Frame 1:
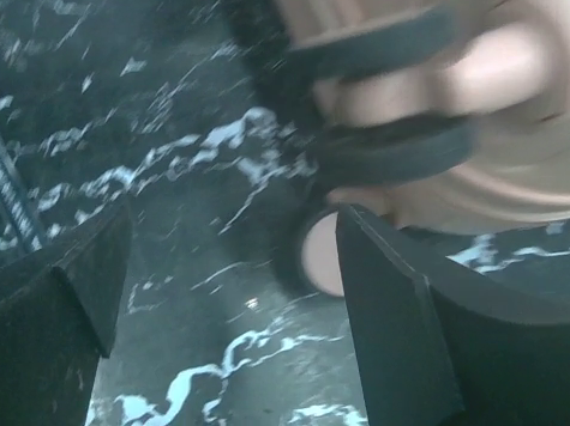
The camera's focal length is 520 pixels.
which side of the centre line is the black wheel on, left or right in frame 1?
right
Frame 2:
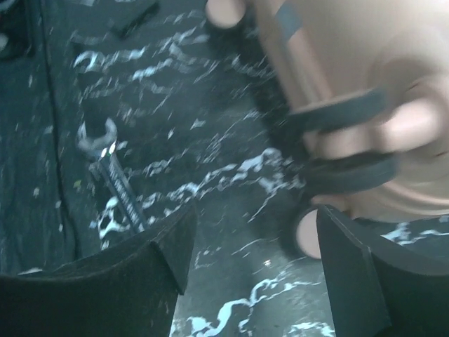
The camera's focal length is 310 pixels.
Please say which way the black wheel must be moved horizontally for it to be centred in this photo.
left
